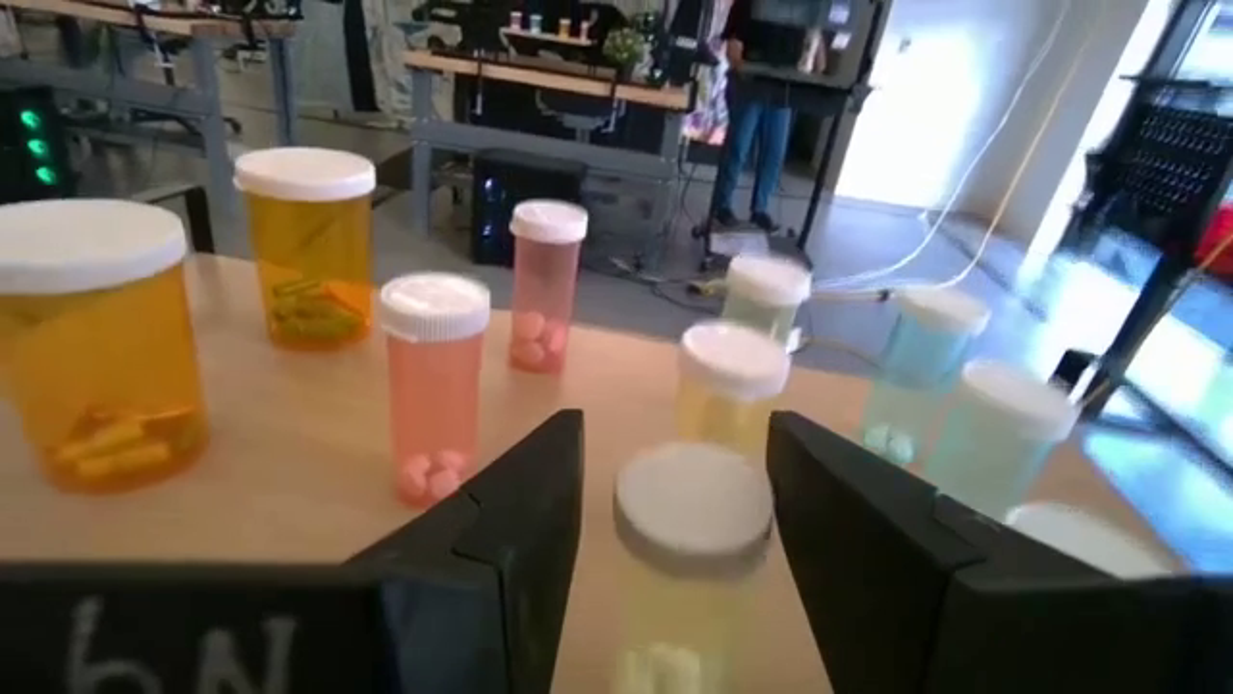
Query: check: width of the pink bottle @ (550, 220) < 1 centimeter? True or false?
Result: false
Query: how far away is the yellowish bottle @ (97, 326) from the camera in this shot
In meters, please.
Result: around 0.145 meters
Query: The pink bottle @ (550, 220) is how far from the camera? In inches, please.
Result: around 8.8 inches
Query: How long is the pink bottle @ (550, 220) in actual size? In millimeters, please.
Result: around 66 millimeters
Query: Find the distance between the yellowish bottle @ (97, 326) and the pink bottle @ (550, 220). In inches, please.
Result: around 5.2 inches
